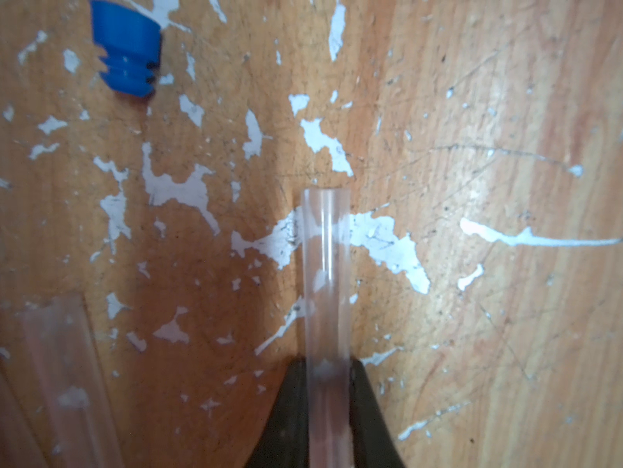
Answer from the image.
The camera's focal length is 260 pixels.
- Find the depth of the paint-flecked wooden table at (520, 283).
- Roughly 3.2 inches from the viewpoint.
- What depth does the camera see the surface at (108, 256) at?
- 4.1 inches from the camera.
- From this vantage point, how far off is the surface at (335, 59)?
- The depth is 3.1 inches.
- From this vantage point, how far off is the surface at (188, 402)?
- I'd estimate 4.3 inches.
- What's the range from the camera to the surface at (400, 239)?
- Its depth is about 3.4 inches.
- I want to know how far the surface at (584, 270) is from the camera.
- 3.1 inches, roughly.
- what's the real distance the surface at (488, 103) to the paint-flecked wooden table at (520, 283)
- Around 2.2 inches.
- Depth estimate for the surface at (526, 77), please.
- The surface at (526, 77) sits about 2.8 inches away.
